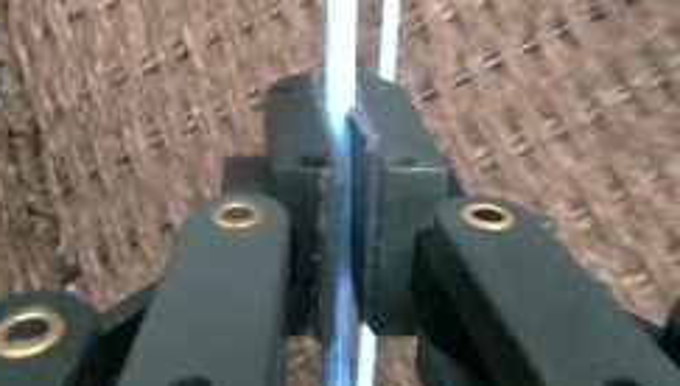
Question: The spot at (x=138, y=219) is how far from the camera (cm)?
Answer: approximately 17.9 cm

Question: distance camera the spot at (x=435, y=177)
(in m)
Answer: approximately 0.087 m

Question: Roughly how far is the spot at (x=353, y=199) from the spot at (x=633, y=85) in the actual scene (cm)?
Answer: approximately 13.5 cm

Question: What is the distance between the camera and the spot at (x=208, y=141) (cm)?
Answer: approximately 18.5 cm

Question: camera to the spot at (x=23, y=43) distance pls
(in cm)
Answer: approximately 18.8 cm

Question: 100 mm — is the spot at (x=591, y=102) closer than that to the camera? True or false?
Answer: false

